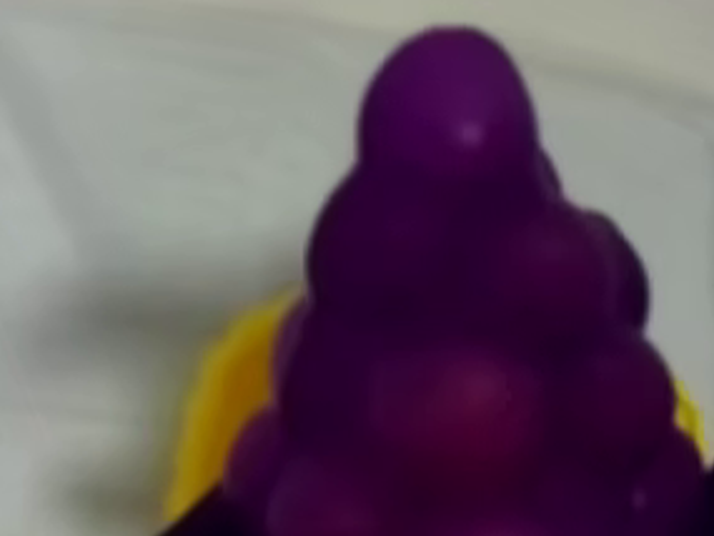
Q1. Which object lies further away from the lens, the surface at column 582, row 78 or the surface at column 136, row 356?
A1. The surface at column 582, row 78, I'd say.

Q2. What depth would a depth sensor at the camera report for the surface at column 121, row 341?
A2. Depth: 40.0 cm.

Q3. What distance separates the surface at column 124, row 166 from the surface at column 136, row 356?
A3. It's about 8.5 cm.

